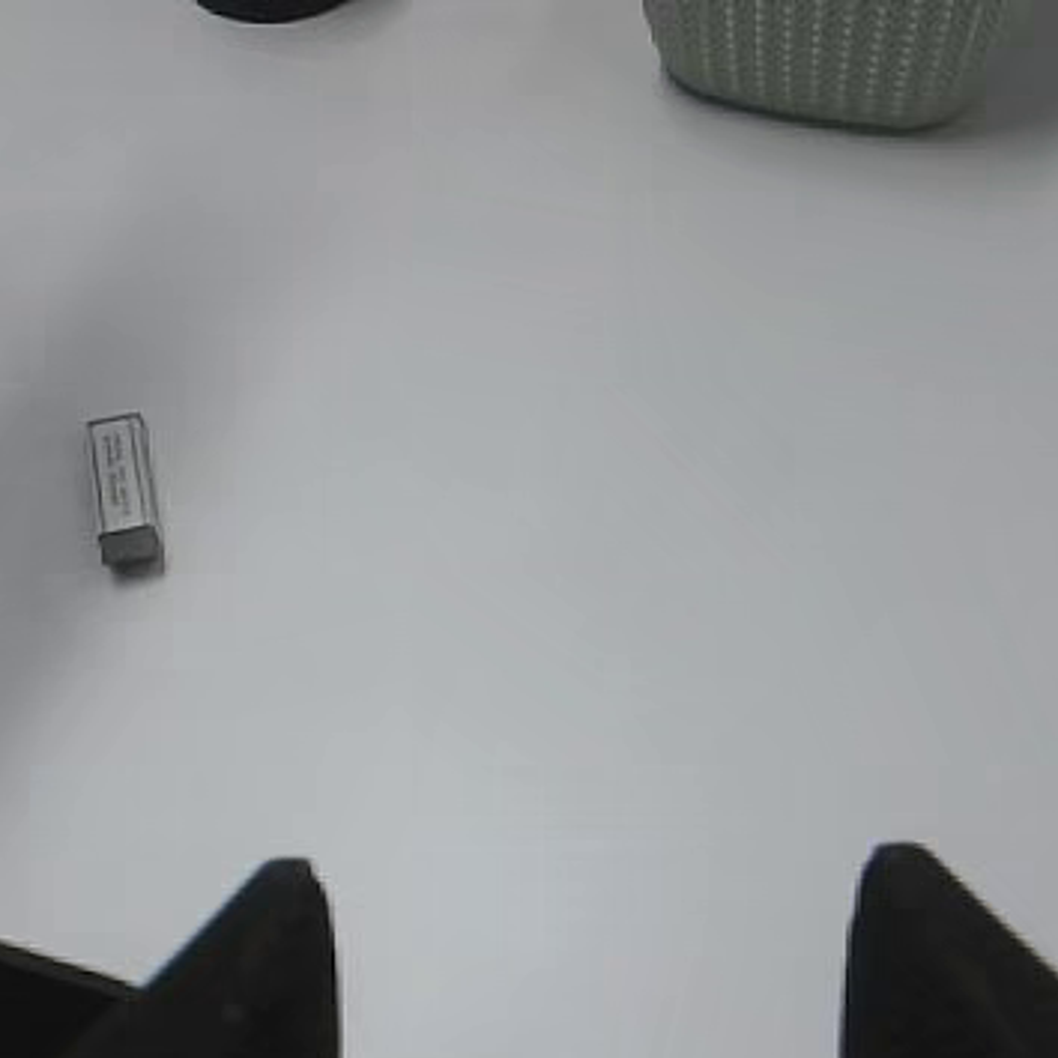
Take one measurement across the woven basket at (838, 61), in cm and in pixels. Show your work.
Physical span ≈ 11.2 cm
Opposite edges: (664, 64), (984, 64)
Span in the image = 984 - 664 = 320 px
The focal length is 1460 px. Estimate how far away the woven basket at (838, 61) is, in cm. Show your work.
Distance = focal length * physical span / span in the image = 1460 * 11.2 / 320 = 51.1 cm
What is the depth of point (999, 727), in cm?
38.6
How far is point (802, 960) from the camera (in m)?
0.352
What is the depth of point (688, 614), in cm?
40.9
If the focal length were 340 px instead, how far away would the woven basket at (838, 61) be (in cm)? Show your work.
Distance = focal length * physical span / span in the image = 340 * 11.2 / 320 = 11.9 cm
